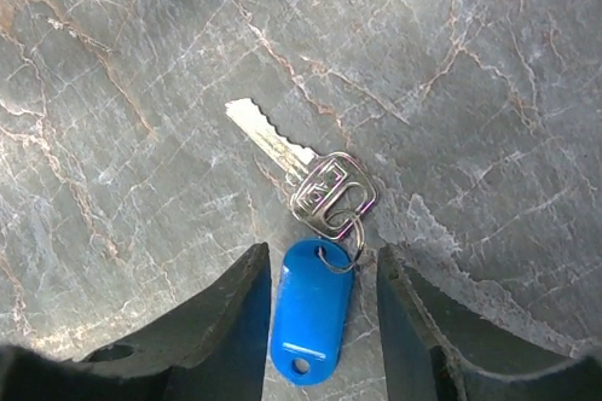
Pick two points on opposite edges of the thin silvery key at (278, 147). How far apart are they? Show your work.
Physical size ≈ 5.3 cm
Edges: (227, 103), (359, 218)
Size in the image = √((359 - 227)² + (218 - 103)²) = 175 px
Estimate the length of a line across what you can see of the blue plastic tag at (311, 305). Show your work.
Physical size ≈ 4.6 cm
Edges: (297, 384), (323, 240)
Size in the image = √((323 - 297)² + (384 - 240)²) = 146 px
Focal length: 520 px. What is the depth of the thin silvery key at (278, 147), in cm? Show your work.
Depth = focal length × physical size / size in the image = 520 × 5.3 / 175 = 15.7 cm
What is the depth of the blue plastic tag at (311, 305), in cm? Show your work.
Depth = focal length × physical size / size in the image = 520 × 4.6 / 146 = 16.4 cm
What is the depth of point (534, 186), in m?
0.139
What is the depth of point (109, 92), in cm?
17.0
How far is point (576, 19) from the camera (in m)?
0.130
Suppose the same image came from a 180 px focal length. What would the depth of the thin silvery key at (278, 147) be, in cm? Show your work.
Depth = focal length × physical size / size in the image = 180 × 5.3 / 175 = 5.5 cm
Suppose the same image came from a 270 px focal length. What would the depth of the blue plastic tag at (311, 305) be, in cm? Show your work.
Depth = focal length × physical size / size in the image = 270 × 4.6 / 146 = 8.5 cm
